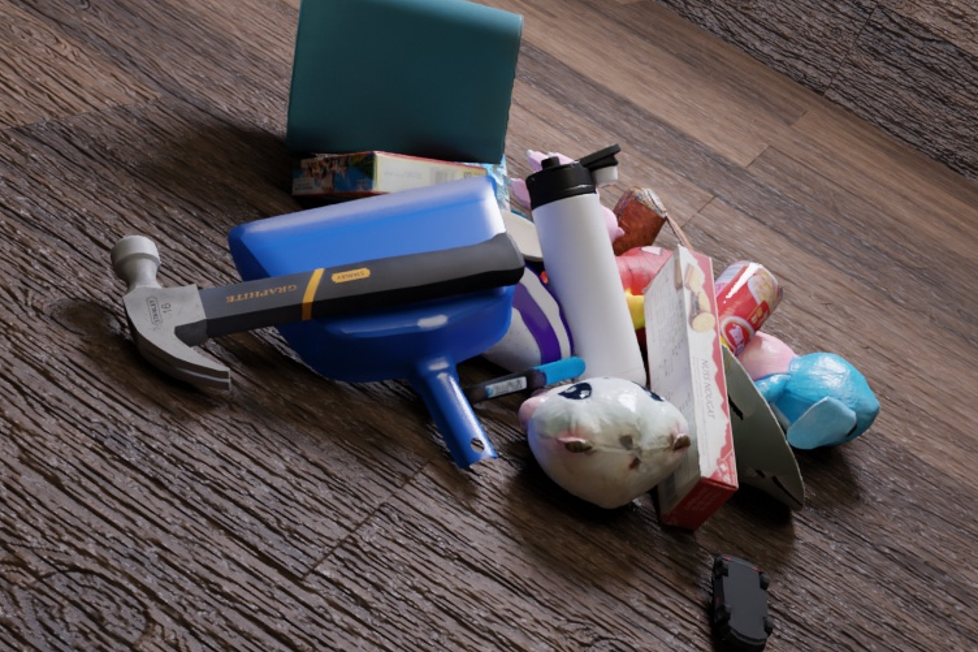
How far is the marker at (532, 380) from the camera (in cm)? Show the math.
Opposite edges: (468, 399), (585, 364)
Physical size across the line of sight ≈ 10.7 cm
Size in pixels = √((585 − 468)² + (399 − 364)²) = 122 px
Focal length ≈ 1190 px
Distance from the camera = focal length × physical size / size in pixels = 1190 × 10.7 / 122 = 104.4 cm
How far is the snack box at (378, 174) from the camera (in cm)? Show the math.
Opposite edges: (292, 183), (487, 169)
Physical size across the line of sight ≈ 19.8 cm
Size in pixels = √((487 − 292)² + (183 − 169)²) = 196 px
Distance from the camera = focal length × physical size / size in pixels = 1190 × 19.8 / 196 = 120.2 cm
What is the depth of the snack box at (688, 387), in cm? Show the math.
Opposite edges: (679, 246), (697, 529)
Physical size across the line of sight ≈ 25.6 cm
Size in pixels = √((697 − 679)² + (529 − 246)²) = 284 px
Distance from the camera = focal length × physical size / size in pixels = 1190 × 25.6 / 284 = 107.3 cm
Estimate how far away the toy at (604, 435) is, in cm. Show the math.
Opposite edges: (526, 439), (691, 439)
Physical size across the line of sight ≈ 13.9 cm
Size in pixels = 691 − 526 = 165 px
Distance from the camera = focal length × physical size / size in pixels = 1190 × 13.9 / 165 = 100.2 cm
